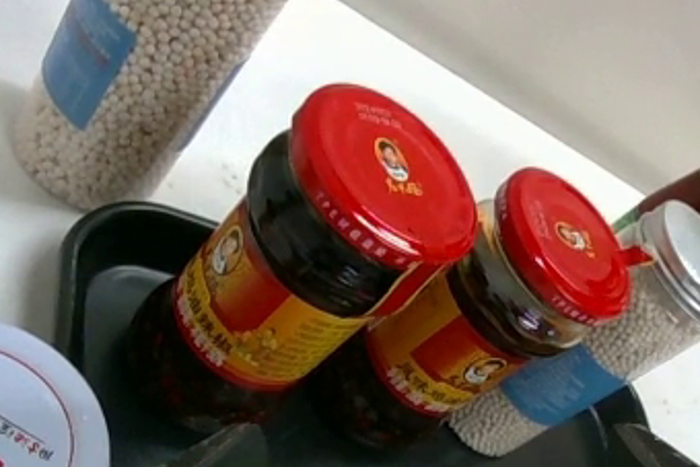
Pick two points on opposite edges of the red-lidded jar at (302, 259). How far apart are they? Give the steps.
Physical size ≈ 14.0 cm
Edge pixels: (156, 406), (430, 132)
Size in pixels = sqrt((430 - 156)^2 + (406 - 132)^2) = 387 px
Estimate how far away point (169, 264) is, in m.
0.335
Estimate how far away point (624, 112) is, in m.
0.704
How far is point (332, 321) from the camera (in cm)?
25.5
